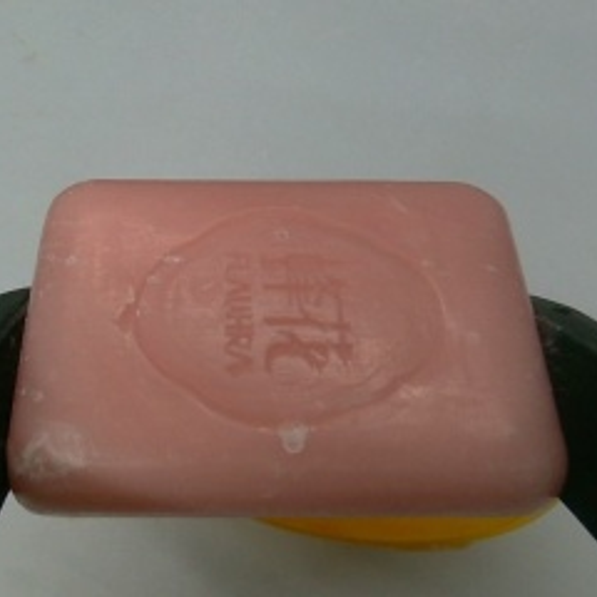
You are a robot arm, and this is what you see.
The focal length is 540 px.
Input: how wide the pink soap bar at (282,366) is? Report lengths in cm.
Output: 5.0
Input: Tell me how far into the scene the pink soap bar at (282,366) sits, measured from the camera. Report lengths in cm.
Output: 7.4
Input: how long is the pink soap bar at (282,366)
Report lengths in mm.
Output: 74
